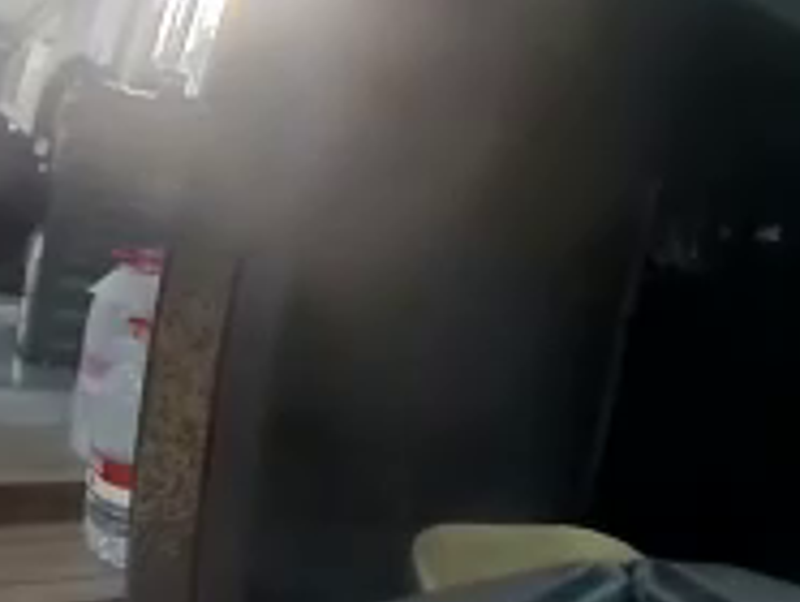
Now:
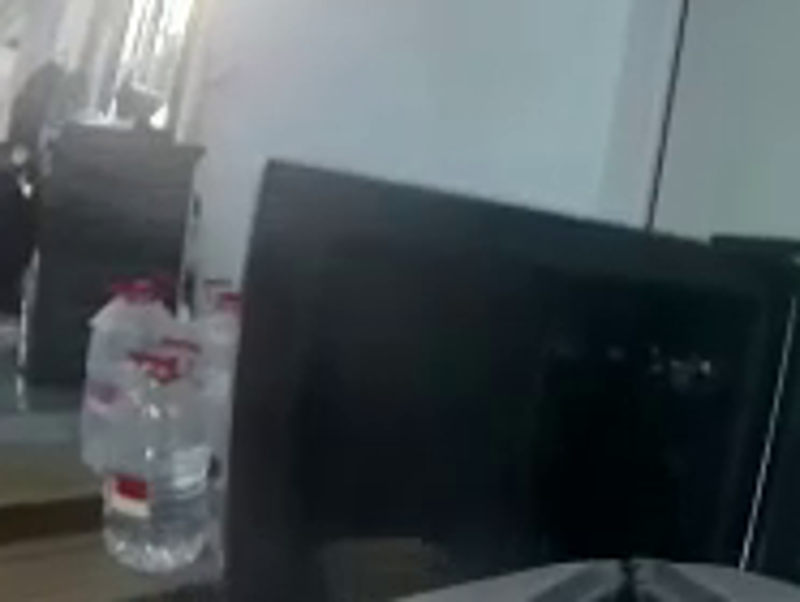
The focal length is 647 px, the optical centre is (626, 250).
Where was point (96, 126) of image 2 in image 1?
[119, 92]
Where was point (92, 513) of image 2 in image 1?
[74, 501]
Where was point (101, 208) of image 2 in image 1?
[115, 177]
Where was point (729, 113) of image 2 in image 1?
hidden
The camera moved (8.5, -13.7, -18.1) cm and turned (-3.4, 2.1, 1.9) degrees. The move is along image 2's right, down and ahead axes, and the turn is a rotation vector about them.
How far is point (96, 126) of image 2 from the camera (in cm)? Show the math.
Match in image 1: (119, 92)
Lens distortion: too large to triangulate
Depth ~ 189.9 cm
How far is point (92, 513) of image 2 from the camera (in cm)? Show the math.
Match in image 1: (74, 501)
Lens distortion: too large to triangulate
Depth ~ 134.8 cm
